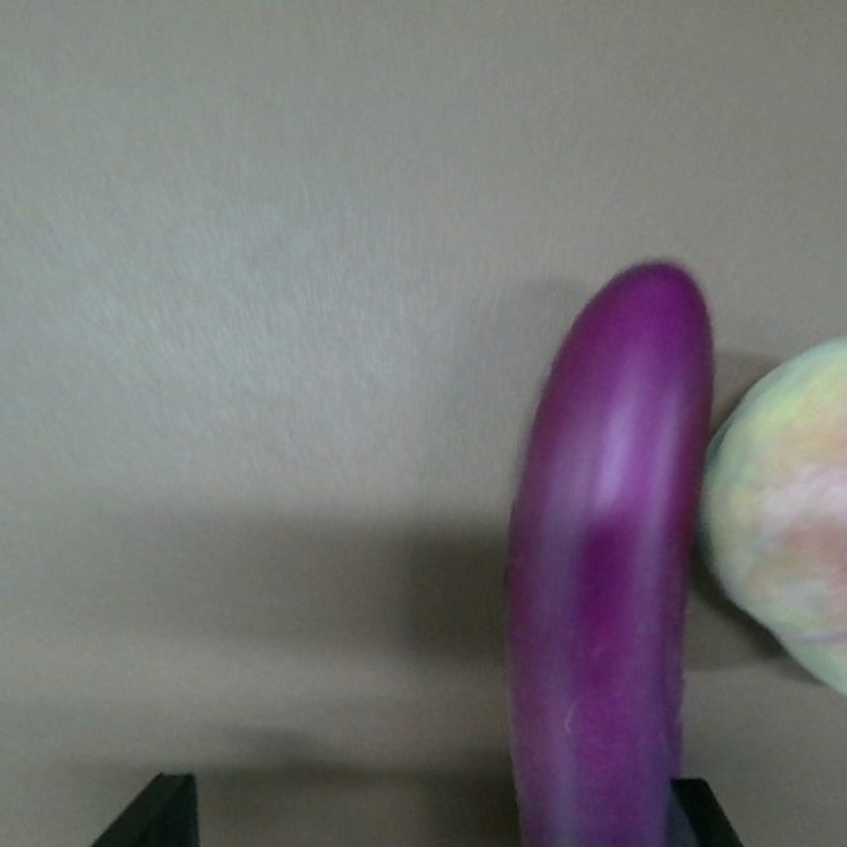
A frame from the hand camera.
Q1. left or right: which way must the purple eggplant be moved to line up with the gripper?
A1. left

Q2. In the image, which vertical direction moves the gripper toward the purple eggplant?
A2. up

